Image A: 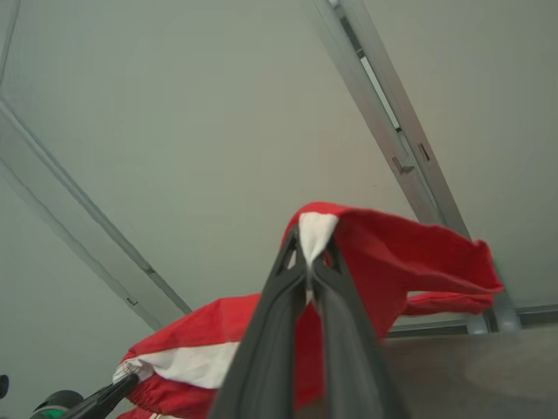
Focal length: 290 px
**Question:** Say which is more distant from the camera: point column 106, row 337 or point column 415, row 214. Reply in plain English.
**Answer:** Ranking point column 106, row 337 and point column 415, row 214 by depth, the farther comes out as point column 106, row 337.

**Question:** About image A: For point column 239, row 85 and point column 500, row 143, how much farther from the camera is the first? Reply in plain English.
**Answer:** The front-to-back separation from point column 500, row 143 back to point column 239, row 85 is 10.9 cm.

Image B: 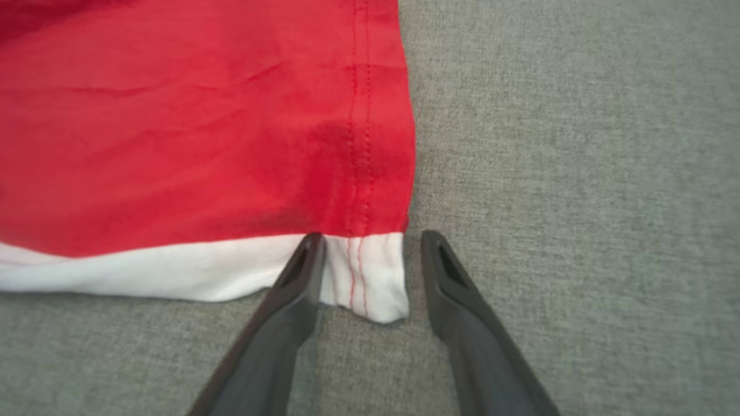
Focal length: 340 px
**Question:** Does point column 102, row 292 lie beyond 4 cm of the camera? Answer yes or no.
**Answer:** Yes

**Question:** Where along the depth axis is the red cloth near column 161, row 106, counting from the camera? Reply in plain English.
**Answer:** Relative to the camera, the red cloth near column 161, row 106 sits at a depth of 12.5 cm.

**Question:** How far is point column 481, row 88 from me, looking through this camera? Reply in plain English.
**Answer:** From the look of it, point column 481, row 88 is 12.3 cm from the camera.

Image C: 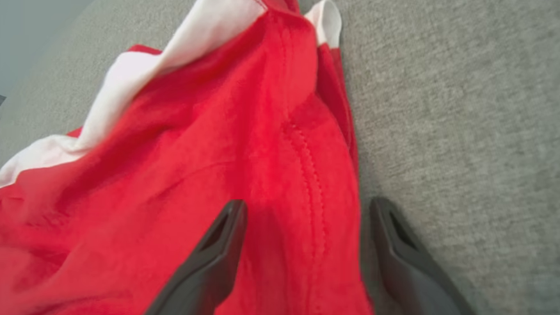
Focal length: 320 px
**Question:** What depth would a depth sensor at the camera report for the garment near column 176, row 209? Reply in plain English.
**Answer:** The range from the camera to the garment near column 176, row 209 is 12.3 cm.

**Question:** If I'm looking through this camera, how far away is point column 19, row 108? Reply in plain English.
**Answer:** Point column 19, row 108 is at a depth of 36.2 cm.

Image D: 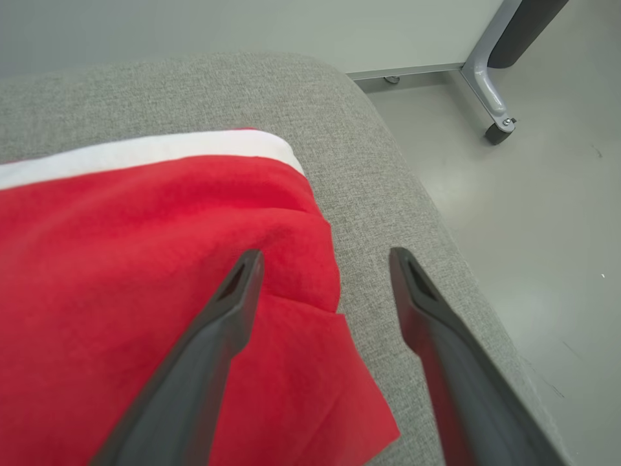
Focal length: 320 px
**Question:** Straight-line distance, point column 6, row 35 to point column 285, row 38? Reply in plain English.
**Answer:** Taking depth into account, point column 6, row 35 and point column 285, row 38 are 39.5 cm apart.

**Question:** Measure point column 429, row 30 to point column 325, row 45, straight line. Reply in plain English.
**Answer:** distance from point column 429, row 30 to point column 325, row 45 is roughly 23.0 cm

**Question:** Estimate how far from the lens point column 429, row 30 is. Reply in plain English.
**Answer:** The camera's distance to point column 429, row 30 comes out to 63.6 cm.

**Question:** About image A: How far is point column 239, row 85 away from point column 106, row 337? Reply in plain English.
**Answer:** The distance from point column 239, row 85 to point column 106, row 337 is 91.6 cm.

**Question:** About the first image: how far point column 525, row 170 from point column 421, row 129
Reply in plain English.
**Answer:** A straight line from point column 525, row 170 to point column 421, row 129 would be 17.5 cm long.

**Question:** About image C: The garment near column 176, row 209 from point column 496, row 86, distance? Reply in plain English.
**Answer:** The 3D distance between the garment near column 176, row 209 and point column 496, row 86 comes to 11.3 cm.

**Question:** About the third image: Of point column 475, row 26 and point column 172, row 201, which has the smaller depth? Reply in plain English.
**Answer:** Looking at point column 475, row 26 and point column 172, row 201, what sits nearer the lens is point column 475, row 26.

